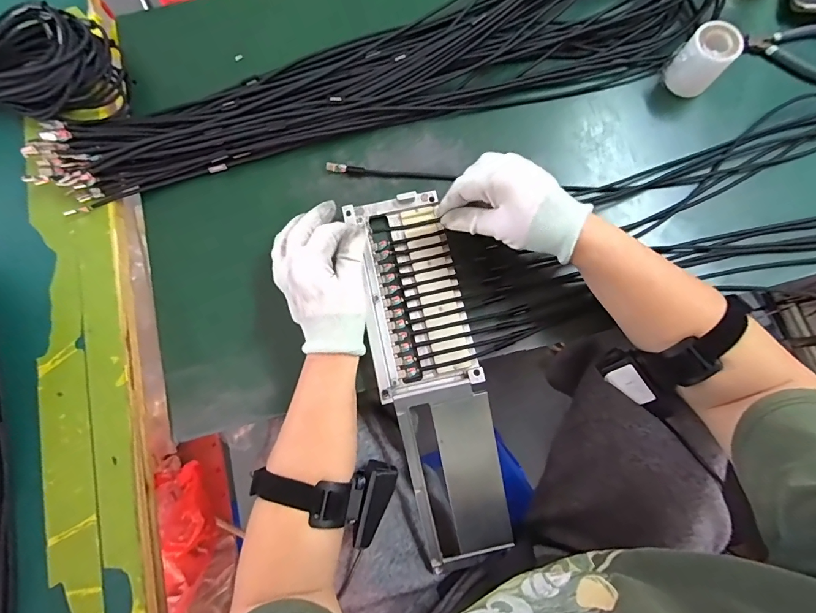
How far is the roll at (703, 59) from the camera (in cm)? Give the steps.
Edges: (669, 90), (734, 25)
Physical span ≈ 9.9 cm
Span in pixels = sqrt((734 - 669)^2 + (90 - 25)^2) = 92 px
Focal length ≈ 390 px
Depth = focal length * physical span / span in pixels = 390 * 9.9 / 92 = 42.0 cm
